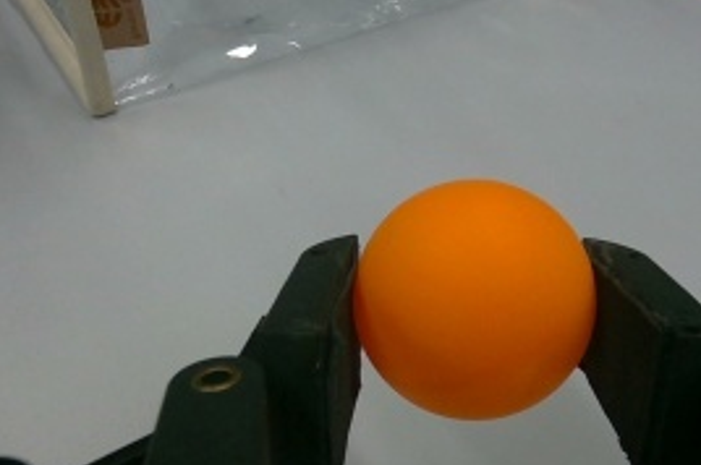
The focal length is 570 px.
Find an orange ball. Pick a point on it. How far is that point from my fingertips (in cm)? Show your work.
Where the fingertips would meet: at (467, 282), depth ≈ 11.2 cm
Orange ball: at (474, 296), depth ≈ 7.6 cm
Ahead = object depth − fingertip depth = 7.6 − 11.2 = -3.6 cm
Right of the fingertips ≈ -0.2 cm
Down from the fingertips ≈ 0.0 cm
Straight-line distance = √(ahead² + right² + down²) = √((-3.6)² + (-0.2)² + 0.0²) = 3.6 cm
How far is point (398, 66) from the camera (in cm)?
28.2
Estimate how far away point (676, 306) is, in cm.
7.5
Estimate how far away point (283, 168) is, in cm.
23.2
